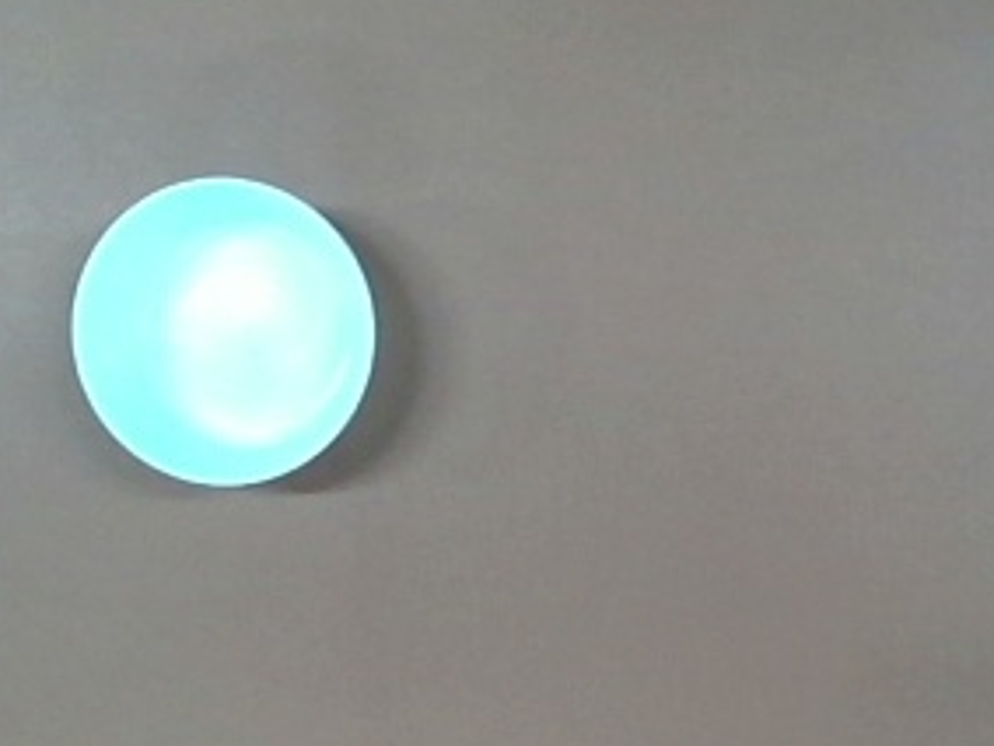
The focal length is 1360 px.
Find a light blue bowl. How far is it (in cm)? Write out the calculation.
Position in the image: (225, 327)
Edges: (71, 332), (376, 332)
Size in the image = 376 - 71 = 305 px
Actual size: about 12.2 cm
Depth = focal length * actual size / size in the image = 1360 * 12.2 / 305 = 54.4 cm
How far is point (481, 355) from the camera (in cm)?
56.9
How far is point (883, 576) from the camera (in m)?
0.571
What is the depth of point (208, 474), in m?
0.553
